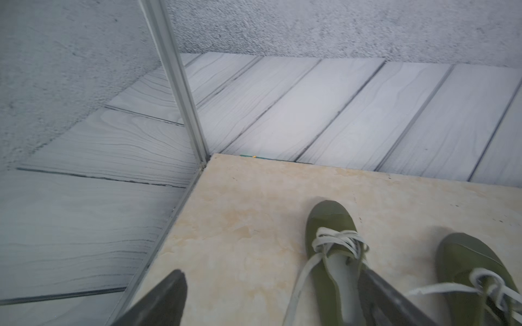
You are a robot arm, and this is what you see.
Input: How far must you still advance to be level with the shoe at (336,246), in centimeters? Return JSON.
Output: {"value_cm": 14.0}
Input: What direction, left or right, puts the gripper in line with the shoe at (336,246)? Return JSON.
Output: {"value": "right"}
